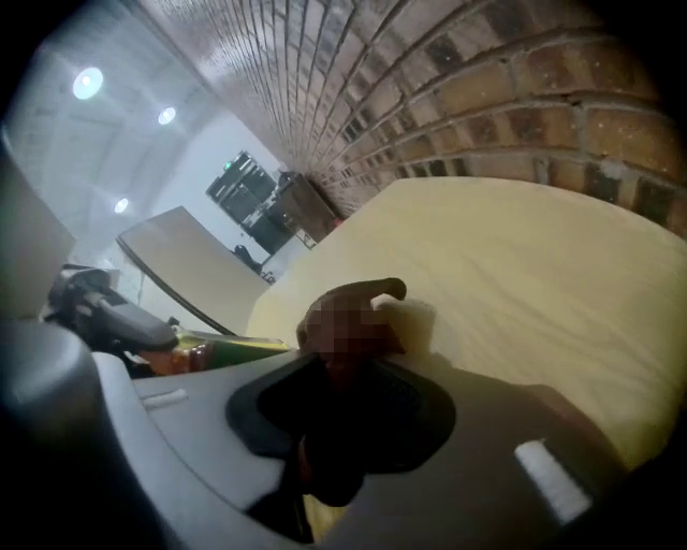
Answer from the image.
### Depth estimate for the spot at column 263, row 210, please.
451.0 centimetres

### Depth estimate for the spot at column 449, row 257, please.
16.0 centimetres

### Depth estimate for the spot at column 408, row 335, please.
13.4 centimetres

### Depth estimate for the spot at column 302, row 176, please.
156.8 centimetres

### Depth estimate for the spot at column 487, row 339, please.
8.9 centimetres

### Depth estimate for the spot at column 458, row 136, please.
18.7 centimetres

